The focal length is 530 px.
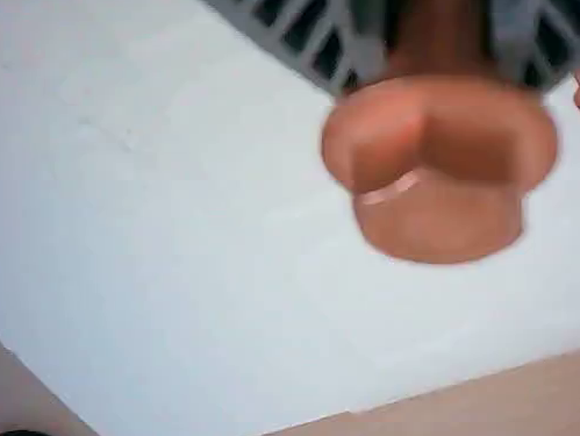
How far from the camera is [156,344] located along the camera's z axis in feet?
0.89

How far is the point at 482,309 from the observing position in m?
0.31

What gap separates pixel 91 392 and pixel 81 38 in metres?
0.17

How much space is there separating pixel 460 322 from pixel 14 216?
0.837 feet

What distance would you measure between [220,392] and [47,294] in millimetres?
100

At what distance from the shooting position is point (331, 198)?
0.30 metres

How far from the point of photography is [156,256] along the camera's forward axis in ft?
0.95

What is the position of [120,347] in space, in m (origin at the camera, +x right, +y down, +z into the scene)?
(-0.085, 0.064, 0.265)

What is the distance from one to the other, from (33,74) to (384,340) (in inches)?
9.35

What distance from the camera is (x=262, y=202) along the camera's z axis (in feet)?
0.99

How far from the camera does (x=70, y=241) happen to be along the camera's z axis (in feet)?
0.92

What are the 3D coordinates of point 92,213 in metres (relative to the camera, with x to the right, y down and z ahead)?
(-0.108, -0.003, 0.288)

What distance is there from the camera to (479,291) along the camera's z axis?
12.04 inches

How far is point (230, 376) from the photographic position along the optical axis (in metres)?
0.27
